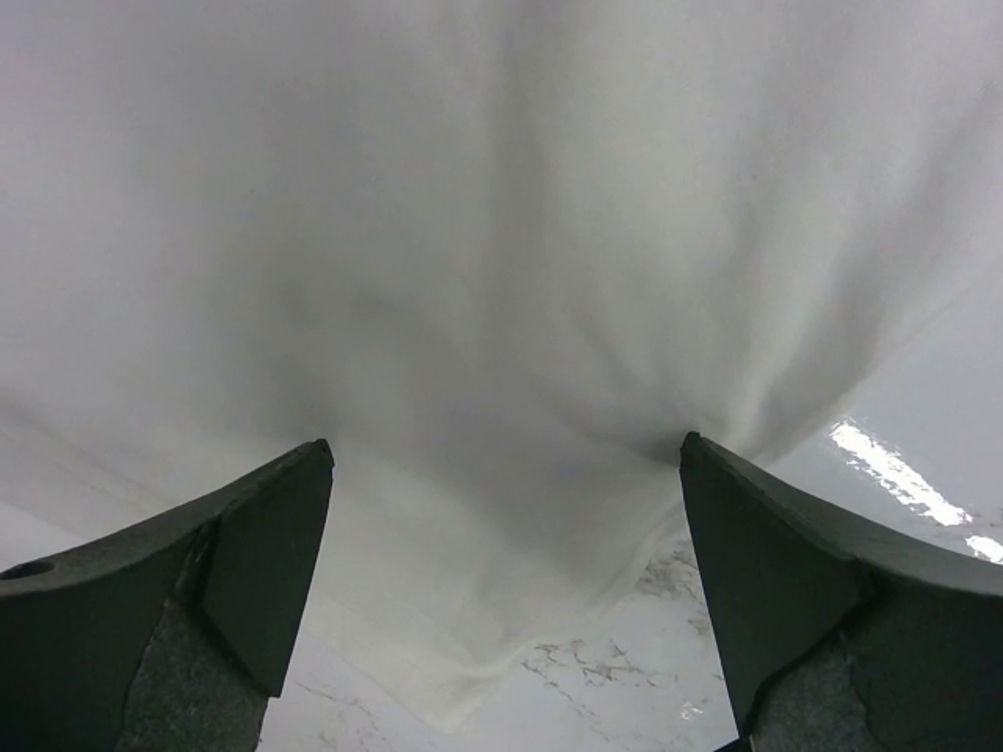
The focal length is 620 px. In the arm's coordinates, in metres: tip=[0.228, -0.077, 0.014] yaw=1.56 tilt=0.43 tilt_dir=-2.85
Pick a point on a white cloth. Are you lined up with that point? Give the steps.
White cloth: pixel (496, 246)
Spot straight below the gripper: (507, 441)
Error right in the image ≈ -0.002 m
Error up in the image ≈ 0.050 m
Image right, in the arm's axes = (cos(yaw), sin(yaw)) = (cos(1.56), sin(1.56)) = (0.011, 1.000)
Image up, in the arm's axes = (-sin(yaw), cos(yaw)) = (-1.000, 0.011)
Move = error right · image right + error up · image up = -0.002 · (0.011, 1.000) + 0.050 · (-1.000, 0.011) = (-0.050, -0.001) m
Target = tip + move = (0.228, -0.077) + (-0.050, -0.001) = (0.178, -0.078) m
Distance to move = √((-0.050)² + (-0.001)²) = 0.050 m
Lined up (within 0.02 m)? 0.050 ≥ 0.02, so no
